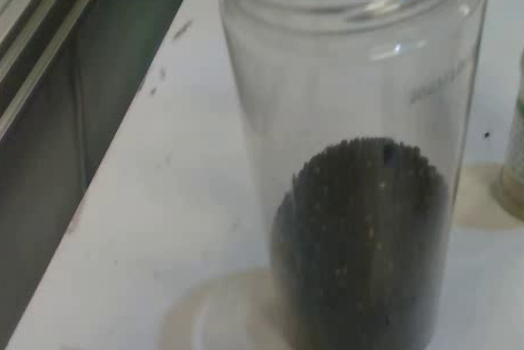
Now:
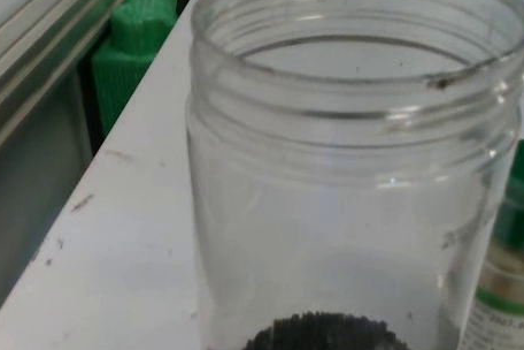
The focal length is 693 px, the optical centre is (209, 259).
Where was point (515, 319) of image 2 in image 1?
out of view
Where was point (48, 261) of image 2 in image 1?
[152, 91]
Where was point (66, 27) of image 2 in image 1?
out of view
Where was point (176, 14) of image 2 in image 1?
out of view
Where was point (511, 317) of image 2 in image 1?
out of view
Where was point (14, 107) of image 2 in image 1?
out of view
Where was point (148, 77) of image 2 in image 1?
out of view
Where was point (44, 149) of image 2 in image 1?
out of view
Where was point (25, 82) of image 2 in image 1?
out of view
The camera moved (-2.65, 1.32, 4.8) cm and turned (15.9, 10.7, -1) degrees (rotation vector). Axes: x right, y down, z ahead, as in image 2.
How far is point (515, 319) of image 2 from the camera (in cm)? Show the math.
Match in image 1: out of view, so can't triangulate
Depth ≈ 25.0 cm
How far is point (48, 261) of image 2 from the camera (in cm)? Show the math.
Match in image 1: (152, 91)
Lens distortion: small
Corrected for the turn = (152, 91) rotated by (-15.9, -10.7, 1) degrees = (22, 283)
Shift in x = 22 - 48 = -26 px
Pixels from centre = 22 - 209 = -187 px
Depth = (focal length * move right - pixels from centre * move ahead) / shift = (693 * (-2.65) - (-187) * 4.8) / (-26) = (-1836.45 - (-897.6)) / (-26) = -938.85 / (-26) = 36.1 cm
